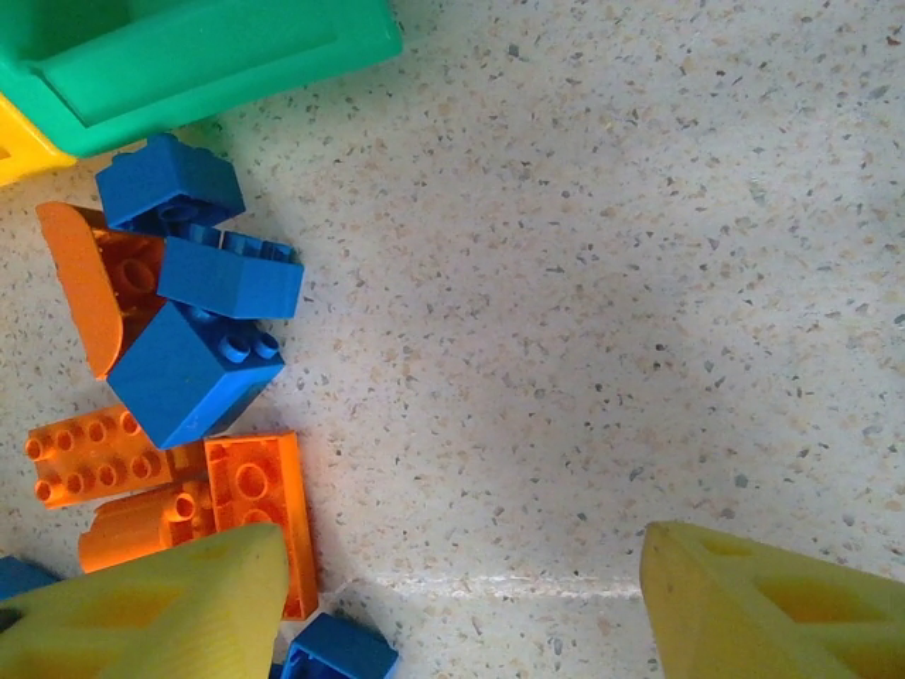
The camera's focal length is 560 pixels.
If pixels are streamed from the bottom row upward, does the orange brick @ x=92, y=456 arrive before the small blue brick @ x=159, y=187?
yes
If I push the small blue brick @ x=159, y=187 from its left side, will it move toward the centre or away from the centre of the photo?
toward the centre
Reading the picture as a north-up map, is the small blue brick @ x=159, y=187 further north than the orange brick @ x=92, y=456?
yes
